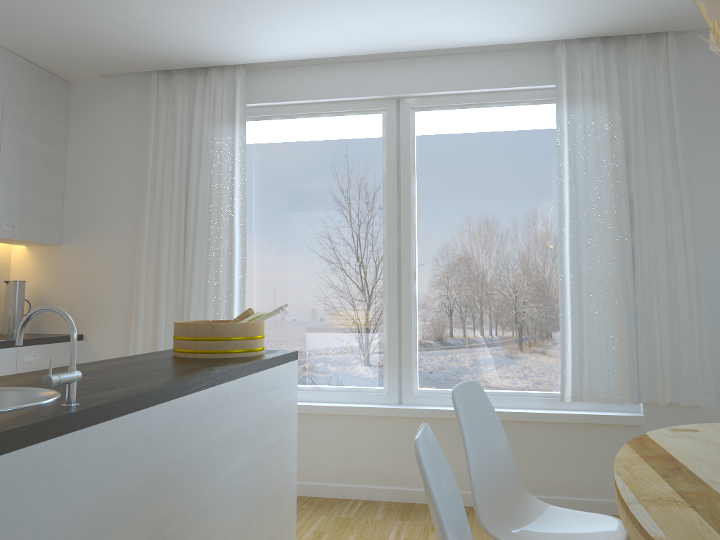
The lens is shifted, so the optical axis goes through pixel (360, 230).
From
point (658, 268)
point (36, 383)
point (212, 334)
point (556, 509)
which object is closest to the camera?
point (36, 383)

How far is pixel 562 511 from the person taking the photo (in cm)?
210

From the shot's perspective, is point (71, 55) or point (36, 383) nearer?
point (36, 383)

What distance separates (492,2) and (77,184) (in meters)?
2.97

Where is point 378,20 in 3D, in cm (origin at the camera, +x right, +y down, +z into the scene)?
(10, -116, 341)

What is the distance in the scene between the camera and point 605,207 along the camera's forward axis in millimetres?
3535

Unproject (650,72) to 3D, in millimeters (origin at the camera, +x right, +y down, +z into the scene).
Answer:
(1681, -913, 3597)

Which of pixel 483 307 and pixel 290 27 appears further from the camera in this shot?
pixel 483 307

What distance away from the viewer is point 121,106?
4.30 meters

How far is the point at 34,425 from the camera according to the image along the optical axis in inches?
45.6

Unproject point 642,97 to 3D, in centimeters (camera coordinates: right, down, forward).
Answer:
(162, -76, 357)

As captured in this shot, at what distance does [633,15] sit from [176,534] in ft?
10.7

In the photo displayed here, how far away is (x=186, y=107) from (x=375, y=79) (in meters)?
1.27

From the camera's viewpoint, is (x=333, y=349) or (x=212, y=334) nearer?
(x=212, y=334)

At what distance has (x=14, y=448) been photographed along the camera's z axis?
1.11 metres

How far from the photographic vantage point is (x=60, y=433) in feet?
4.02

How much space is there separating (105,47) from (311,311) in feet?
6.74

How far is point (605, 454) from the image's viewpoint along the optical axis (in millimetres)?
3470

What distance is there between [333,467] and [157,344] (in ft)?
4.39

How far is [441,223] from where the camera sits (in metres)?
3.88

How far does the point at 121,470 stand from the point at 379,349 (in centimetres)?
253

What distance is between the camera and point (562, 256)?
3.60m

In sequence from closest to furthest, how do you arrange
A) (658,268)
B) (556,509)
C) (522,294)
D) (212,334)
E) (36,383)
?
(36,383), (556,509), (212,334), (658,268), (522,294)
